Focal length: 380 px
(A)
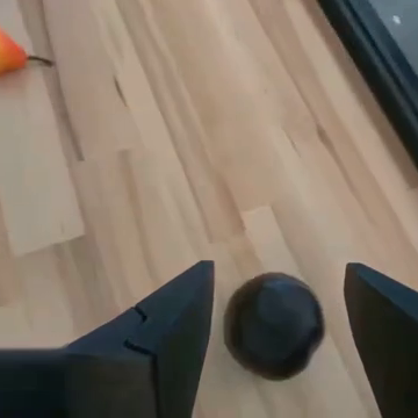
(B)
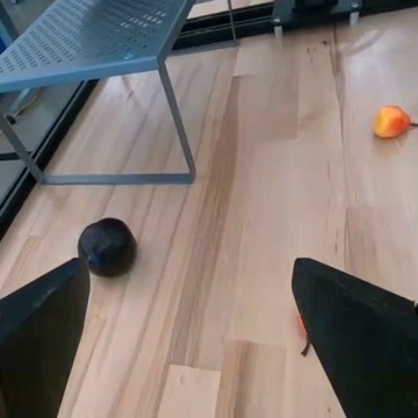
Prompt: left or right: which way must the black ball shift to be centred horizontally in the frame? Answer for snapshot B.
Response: right

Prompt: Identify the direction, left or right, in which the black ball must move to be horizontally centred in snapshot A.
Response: left

